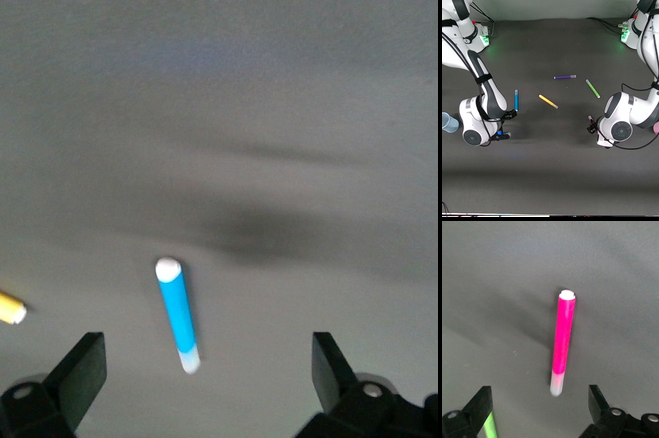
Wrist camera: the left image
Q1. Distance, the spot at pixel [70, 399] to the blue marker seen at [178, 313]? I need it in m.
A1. ~0.103 m

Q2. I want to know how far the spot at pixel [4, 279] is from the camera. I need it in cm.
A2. Around 25.3 cm.

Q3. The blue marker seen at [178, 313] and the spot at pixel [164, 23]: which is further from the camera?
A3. The farther one is the blue marker seen at [178, 313].

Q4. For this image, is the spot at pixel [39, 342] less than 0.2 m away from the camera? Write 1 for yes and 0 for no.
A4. 0

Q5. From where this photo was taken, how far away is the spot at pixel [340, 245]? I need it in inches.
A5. 7.0 in, roughly.

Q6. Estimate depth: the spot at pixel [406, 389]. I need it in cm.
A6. Close to 27.2 cm.

